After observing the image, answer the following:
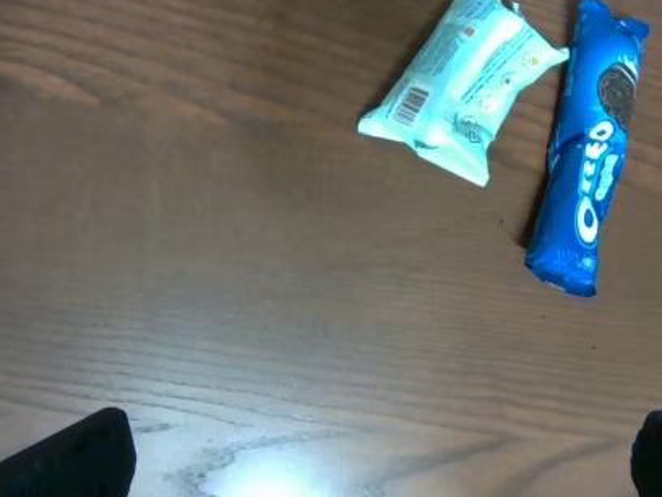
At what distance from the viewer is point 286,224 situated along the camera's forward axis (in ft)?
1.08

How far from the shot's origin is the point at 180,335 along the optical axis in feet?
1.05

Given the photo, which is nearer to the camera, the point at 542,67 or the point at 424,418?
the point at 542,67

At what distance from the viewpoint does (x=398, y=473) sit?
334 millimetres

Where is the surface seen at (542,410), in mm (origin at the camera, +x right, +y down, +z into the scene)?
(145, 111, 346)

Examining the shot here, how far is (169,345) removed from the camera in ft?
1.05

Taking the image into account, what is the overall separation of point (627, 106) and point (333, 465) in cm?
29.6

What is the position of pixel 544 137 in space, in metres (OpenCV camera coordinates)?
(0.147, -0.076, 0.350)

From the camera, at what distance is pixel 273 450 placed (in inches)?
12.82

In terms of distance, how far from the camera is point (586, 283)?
12.69 inches

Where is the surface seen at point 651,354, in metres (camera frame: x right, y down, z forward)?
(0.231, 0.077, 0.357)

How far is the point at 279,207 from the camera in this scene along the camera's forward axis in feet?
1.08

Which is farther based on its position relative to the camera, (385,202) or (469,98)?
(385,202)

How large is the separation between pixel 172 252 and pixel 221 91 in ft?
0.33

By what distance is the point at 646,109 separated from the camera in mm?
360

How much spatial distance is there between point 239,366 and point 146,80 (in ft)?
0.58

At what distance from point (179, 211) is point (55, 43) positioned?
11.7 centimetres

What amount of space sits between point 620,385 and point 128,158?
14.05 inches

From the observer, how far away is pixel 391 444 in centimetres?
33.4

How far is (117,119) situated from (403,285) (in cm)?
19.7

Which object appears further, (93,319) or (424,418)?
(424,418)
